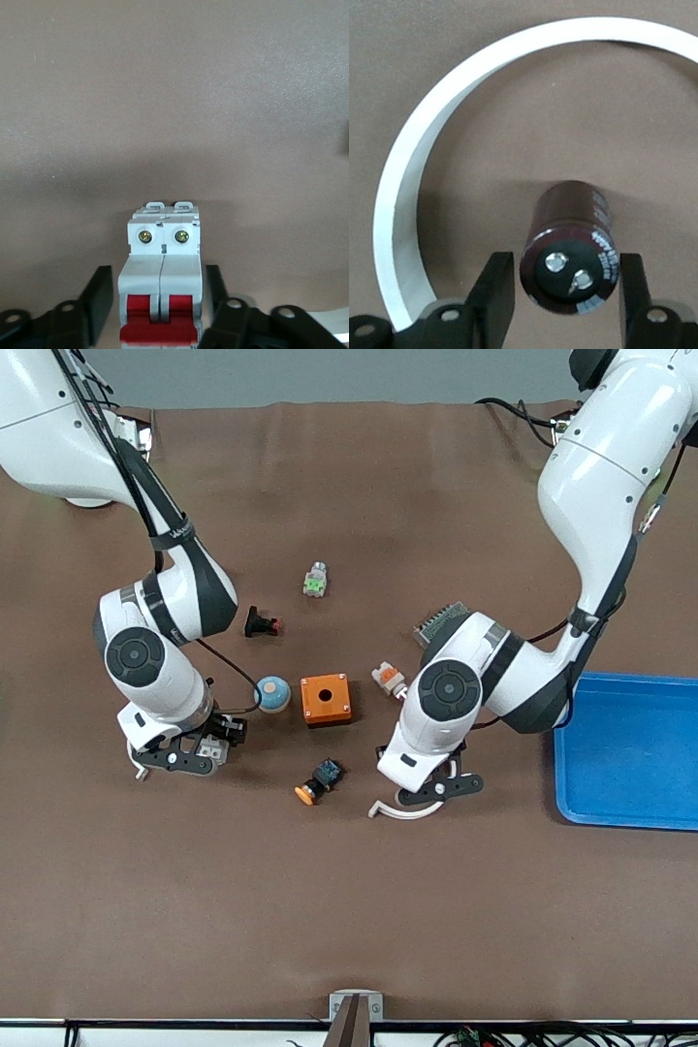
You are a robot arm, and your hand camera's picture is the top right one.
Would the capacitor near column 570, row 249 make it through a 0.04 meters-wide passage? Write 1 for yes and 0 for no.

1

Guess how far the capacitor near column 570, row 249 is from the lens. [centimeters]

About 14.1 centimeters

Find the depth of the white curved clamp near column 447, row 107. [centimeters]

About 15.8 centimeters

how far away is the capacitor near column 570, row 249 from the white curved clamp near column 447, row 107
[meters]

About 0.064 meters

